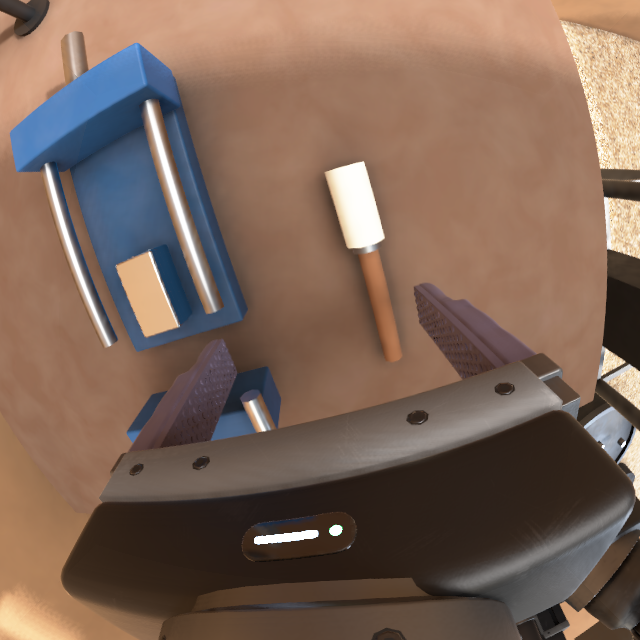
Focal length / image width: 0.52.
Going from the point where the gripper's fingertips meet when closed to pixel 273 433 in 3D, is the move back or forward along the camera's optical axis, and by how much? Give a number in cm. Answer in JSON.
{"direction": "back", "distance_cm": 11.1}

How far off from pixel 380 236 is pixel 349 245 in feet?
0.066

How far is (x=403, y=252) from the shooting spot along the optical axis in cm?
22.3

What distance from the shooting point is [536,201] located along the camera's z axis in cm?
21.0

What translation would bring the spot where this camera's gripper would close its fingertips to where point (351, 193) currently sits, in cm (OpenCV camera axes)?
(1.8, -8.0, -0.2)

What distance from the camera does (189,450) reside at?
0.075 metres

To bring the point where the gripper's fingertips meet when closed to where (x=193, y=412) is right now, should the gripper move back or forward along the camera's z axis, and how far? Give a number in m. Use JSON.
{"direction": "back", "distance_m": 0.057}

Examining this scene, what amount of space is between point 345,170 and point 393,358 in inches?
5.31

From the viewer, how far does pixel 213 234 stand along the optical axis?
195mm

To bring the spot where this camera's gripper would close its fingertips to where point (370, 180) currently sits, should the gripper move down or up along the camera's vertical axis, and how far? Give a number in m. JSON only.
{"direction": "up", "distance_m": 0.099}

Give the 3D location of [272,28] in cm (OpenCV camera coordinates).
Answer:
(-3.2, -19.8, 16.3)

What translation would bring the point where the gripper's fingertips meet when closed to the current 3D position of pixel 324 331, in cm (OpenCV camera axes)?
(0.3, 0.2, 5.7)

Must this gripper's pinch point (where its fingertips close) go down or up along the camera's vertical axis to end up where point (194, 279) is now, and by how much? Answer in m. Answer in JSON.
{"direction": "up", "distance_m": 0.028}

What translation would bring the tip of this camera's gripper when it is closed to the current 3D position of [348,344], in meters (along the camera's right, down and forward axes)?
(0.020, 0.012, 0.061)

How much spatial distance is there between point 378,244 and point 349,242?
0.061ft

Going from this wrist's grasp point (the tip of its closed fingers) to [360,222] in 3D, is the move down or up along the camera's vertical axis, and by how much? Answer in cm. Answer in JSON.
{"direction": "up", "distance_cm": 6.5}

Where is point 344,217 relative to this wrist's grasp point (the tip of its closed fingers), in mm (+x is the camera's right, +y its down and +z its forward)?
(14, -68, 8)

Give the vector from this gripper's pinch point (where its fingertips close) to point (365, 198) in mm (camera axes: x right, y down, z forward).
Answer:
(26, -78, 0)

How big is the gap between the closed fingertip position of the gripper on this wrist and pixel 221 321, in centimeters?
7.2

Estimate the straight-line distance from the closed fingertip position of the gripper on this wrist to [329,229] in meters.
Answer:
0.074
